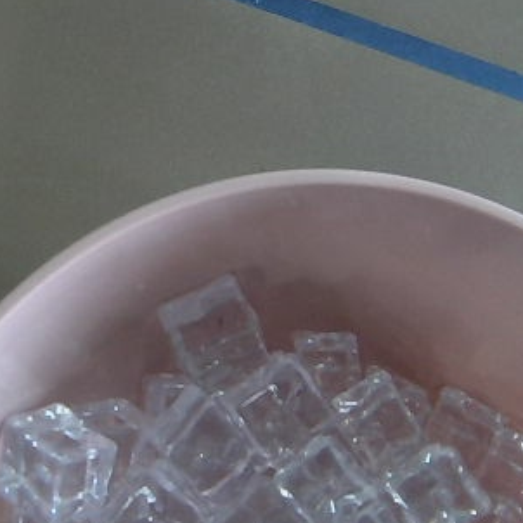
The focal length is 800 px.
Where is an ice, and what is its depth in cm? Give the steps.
Position in the image: (212, 322)
Opposite edges: (195, 291), (236, 379)
Span in the image = sqrt((236 - 195)^2 + (379 - 291)^2) = 97 px
Physical span ≈ 2.8 cm
Depth = focal length * physical span / span in the image = 800 * 2.8 / 97 = 23.1 cm
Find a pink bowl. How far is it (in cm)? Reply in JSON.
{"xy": [464, 295], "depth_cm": 20.6}
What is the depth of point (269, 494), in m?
0.21
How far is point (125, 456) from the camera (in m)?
0.22
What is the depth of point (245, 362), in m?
0.23
